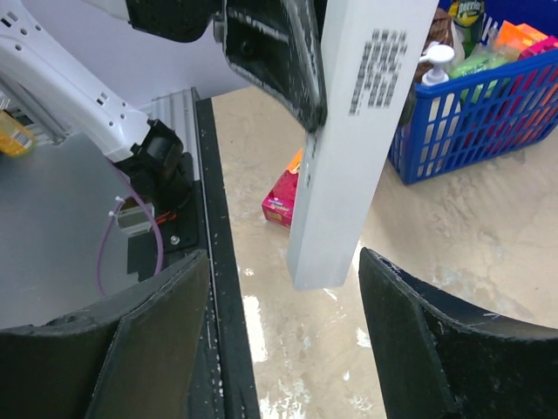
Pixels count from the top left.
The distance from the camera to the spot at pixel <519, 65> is 331 mm.
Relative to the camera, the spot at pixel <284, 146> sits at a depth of 612 mm.
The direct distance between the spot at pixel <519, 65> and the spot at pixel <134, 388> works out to 410 mm.
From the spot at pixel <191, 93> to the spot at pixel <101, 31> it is 192 mm.
